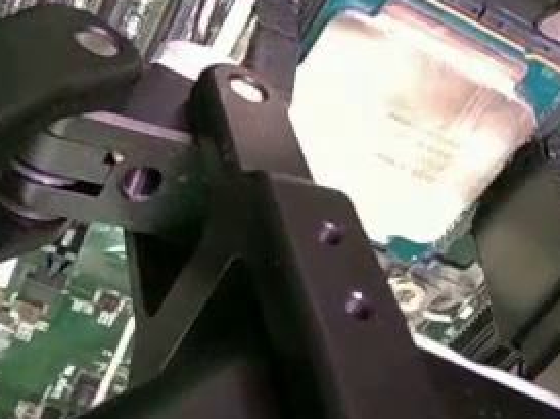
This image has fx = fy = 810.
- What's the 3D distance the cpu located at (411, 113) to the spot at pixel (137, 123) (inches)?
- about 2.3 inches
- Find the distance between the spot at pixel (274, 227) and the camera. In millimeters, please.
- about 82 millimeters
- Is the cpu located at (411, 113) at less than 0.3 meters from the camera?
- yes
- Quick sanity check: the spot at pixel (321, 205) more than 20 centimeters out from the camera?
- no
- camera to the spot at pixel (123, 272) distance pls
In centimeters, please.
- about 19.1 centimeters
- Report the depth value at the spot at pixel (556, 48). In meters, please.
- about 0.138 meters
